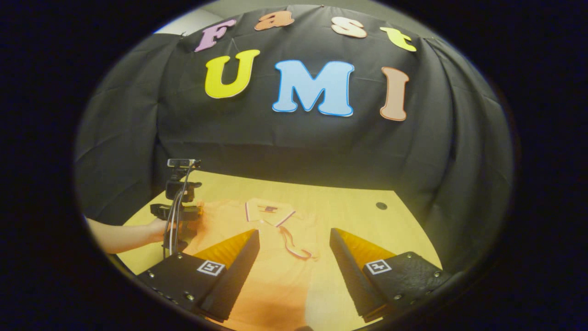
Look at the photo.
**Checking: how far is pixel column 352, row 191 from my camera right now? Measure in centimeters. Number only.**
62.8

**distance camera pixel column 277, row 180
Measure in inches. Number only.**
27.6

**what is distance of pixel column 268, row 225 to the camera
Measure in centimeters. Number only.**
41.3

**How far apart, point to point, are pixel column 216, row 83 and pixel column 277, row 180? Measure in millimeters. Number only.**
632

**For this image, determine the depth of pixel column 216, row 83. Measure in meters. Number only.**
0.513

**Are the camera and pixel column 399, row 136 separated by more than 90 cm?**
No

